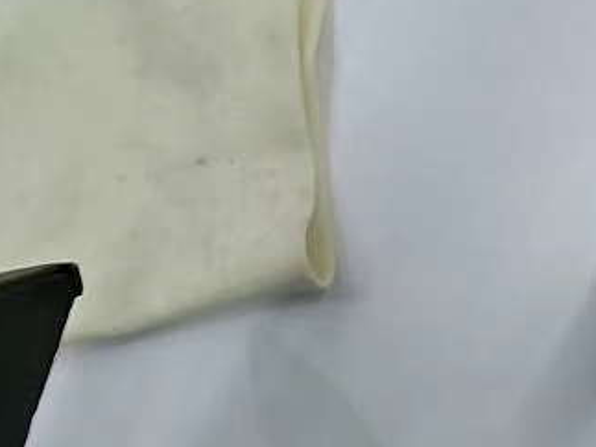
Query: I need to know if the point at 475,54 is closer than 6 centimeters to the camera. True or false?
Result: False
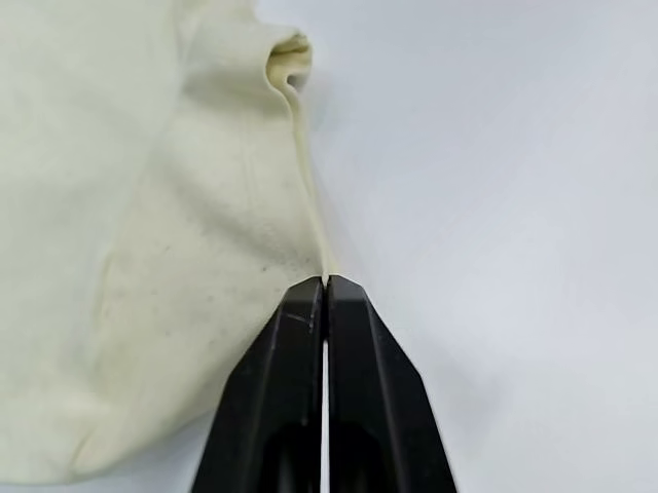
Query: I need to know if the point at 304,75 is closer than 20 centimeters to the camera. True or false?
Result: True
